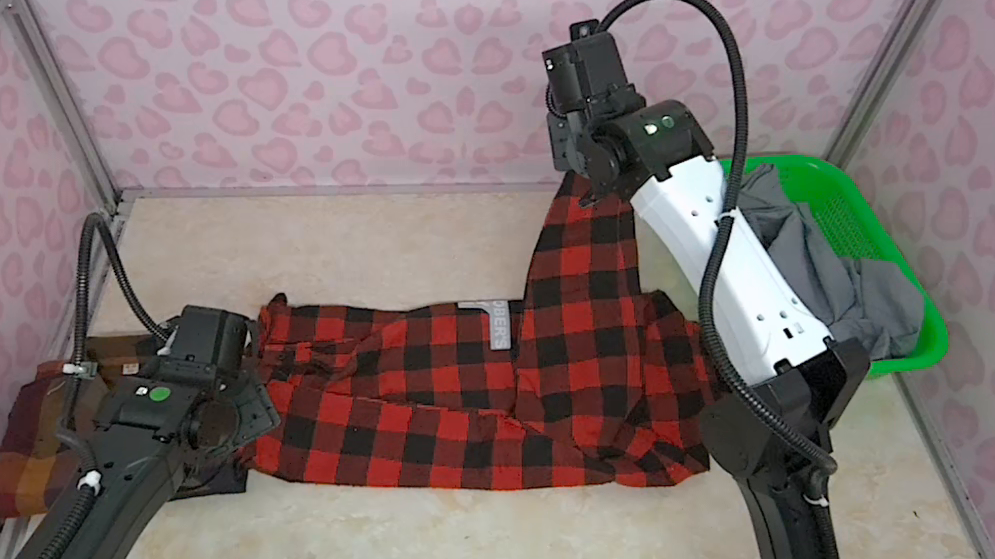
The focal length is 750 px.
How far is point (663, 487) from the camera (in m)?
0.891
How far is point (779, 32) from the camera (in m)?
1.051
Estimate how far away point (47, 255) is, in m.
1.097
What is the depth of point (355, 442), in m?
0.939
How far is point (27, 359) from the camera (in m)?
1.035
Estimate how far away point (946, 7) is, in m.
0.973
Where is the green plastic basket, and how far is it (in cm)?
(811, 183), 113.4 cm
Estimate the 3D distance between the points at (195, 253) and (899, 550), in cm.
101.3
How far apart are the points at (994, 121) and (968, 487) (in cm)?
46.0
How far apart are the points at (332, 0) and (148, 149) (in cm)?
40.9
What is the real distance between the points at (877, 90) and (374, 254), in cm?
77.7
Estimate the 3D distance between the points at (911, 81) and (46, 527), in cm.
116.6
